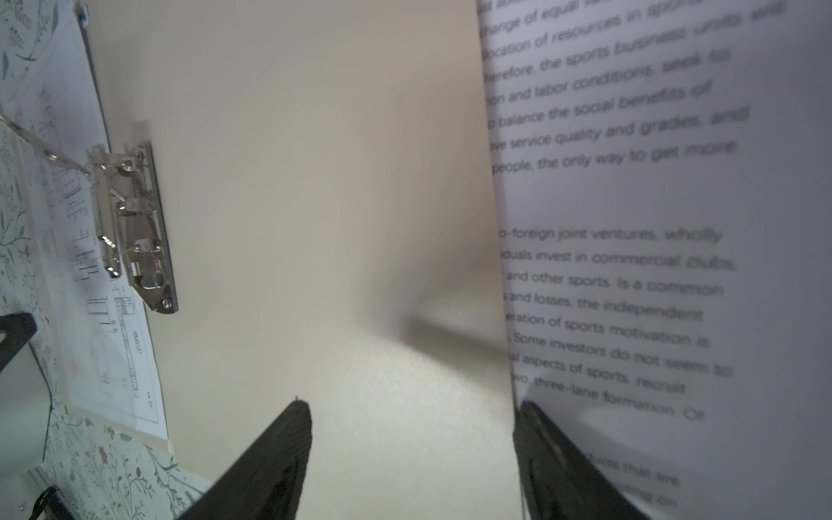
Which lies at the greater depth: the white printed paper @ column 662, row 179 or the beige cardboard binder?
Farther: the beige cardboard binder
